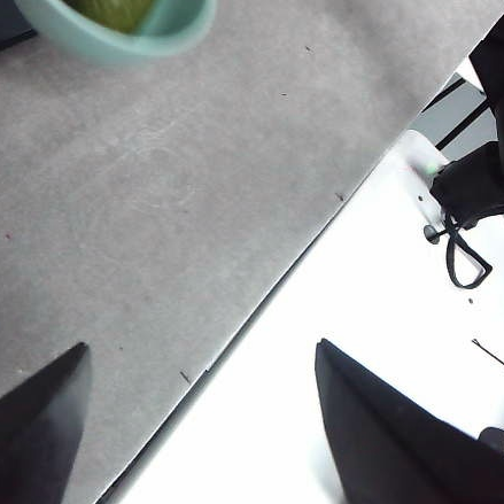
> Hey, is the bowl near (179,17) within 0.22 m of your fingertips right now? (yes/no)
no
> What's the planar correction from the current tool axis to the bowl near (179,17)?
left 0.018 m and up 0.082 m
